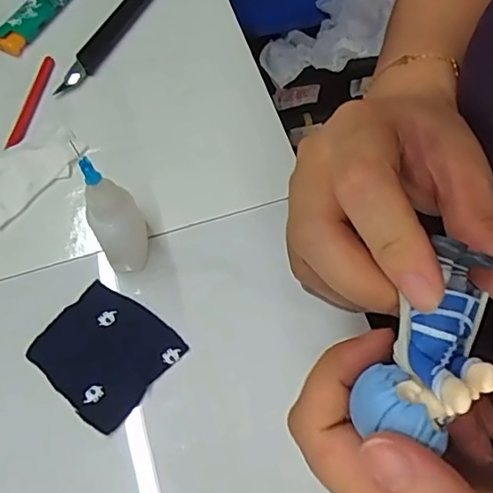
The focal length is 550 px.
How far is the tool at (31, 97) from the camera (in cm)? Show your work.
Edge pixels: (52, 57), (11, 147)
True span across the line of sight ≈ 6.3 cm
Span in the image = sqrt((52 - 11)^2 + (147 - 57)^2) = 99 px
Distance from the camera = focal length * true span / span in the image = 550 * 6.3 / 99 = 35.0 cm
